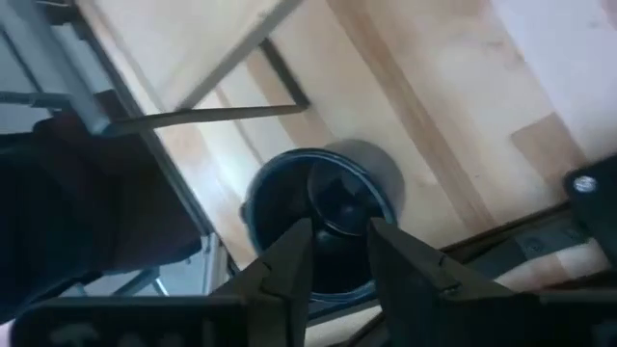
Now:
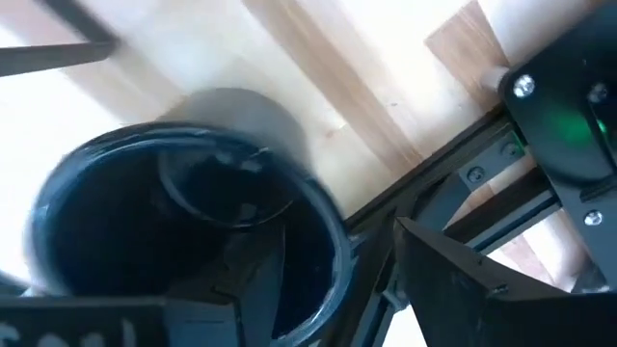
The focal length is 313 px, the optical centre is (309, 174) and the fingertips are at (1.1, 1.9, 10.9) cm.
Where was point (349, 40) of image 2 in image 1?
[450, 127]
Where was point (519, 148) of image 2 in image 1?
[578, 235]
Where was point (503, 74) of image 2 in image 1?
[567, 171]
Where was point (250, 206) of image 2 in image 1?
[352, 220]
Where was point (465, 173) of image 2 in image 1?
[522, 241]
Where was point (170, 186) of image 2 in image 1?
[309, 190]
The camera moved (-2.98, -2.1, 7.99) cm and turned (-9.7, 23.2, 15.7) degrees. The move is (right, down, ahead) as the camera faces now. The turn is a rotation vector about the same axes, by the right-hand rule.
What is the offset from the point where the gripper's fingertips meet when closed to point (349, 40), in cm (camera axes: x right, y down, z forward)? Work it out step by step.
Same point in image 1: (450, 127)
Lens distortion: small
Without the rotation = (450, 127) rotated by (9.7, -23.2, -15.7) degrees = (295, 58)
Disparity in x = 295 - 349 = -54 px
Pixels from centre = 295 - 309 = -14 px
Depth = (focal length × move right - pixels from centre × move ahead) / disparity = (313 × (-2.98) - (-14) × 7.99) / (-54) = (-932.74 - (-111.86)) / (-54) = -820.88 / (-54) = 15.2 cm
Right of the camera = (x - centre x) × depth / focal length = (349 - 309) × 15.2 / 313 = 1.9 cm
Down from the camera = (y - centre y) × depth / focal length = (40 - 174) × 15.2 / 313 = -6.5 cm
Offset = (right, down, depth) - fingertips = (1.9, -6.5, 15.2) - (1.1, 1.9, 10.9) = (0.8, -8.4, 4.3) cm
Between the fingers? no
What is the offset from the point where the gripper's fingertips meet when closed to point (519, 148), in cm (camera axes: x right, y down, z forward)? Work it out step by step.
Same point in image 1: (578, 235)
Lens distortion: small
Without the rotation = (578, 235) rotated by (9.7, -23.2, -15.7) degrees = (407, 130)
Disparity in x = 407 - 519 = -112 px
Pixels from centre = 407 - 309 = 98 px
Depth = (focal length × move right - pixels from centre × move ahead) / disparity = (313 × (-2.98) - 98 × 7.99) / (-112) = (-932.74 - 783.02) / (-112) = -1715.76 / (-112) = 15.3 cm
Right of the camera ≈ 10.4 cm
Down from the camera ≈ -1.3 cm
Offset = (right, down, depth) - fingertips = (10.4, -1.3, 15.3) - (1.1, 1.9, 10.9) = (9.3, -3.2, 4.4) cm
Between the fingers? no
